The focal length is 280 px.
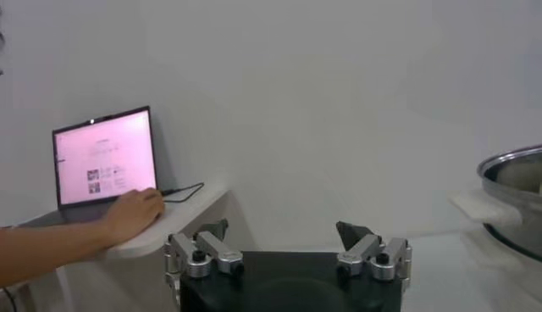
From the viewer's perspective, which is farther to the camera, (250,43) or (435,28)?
(250,43)

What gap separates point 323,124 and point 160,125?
465 millimetres

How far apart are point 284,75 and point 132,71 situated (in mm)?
450

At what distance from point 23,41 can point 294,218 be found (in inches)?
39.54

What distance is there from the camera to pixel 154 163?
0.77 m

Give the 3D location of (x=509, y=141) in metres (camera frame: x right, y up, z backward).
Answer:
(0.513, 0.042, -0.595)

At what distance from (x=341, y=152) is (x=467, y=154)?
0.28 meters

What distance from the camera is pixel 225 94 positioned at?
743 mm

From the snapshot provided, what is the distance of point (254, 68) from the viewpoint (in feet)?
2.34

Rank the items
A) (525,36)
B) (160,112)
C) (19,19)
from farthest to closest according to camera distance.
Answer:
(19,19)
(160,112)
(525,36)

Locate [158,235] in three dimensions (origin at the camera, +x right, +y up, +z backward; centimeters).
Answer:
(-19.3, -12.8, -47.8)

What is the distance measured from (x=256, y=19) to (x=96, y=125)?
1.838ft

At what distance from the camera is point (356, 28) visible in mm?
639

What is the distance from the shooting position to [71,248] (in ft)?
1.39

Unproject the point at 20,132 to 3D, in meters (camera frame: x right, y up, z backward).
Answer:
(-0.849, 0.095, -0.939)

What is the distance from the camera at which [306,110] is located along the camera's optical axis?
27.37 inches

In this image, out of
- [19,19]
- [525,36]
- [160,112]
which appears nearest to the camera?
[525,36]

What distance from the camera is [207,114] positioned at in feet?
2.51

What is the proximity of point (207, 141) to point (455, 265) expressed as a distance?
633mm

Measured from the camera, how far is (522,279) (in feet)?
1.05

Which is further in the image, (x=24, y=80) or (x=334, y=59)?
(x=24, y=80)

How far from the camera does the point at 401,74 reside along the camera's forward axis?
2.065 feet

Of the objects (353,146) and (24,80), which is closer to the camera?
(353,146)
